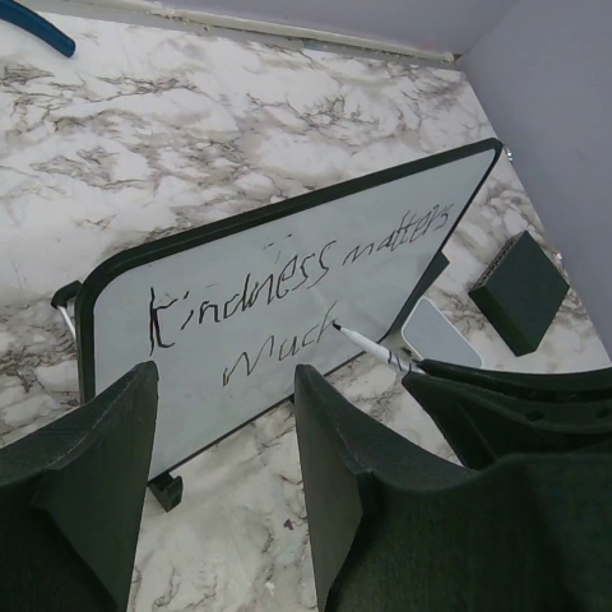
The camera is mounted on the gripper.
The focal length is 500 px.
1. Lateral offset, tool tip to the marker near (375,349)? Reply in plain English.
Probably 0.09 m right.
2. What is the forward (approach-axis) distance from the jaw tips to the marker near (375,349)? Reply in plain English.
The marker near (375,349) is 0.12 m ahead.
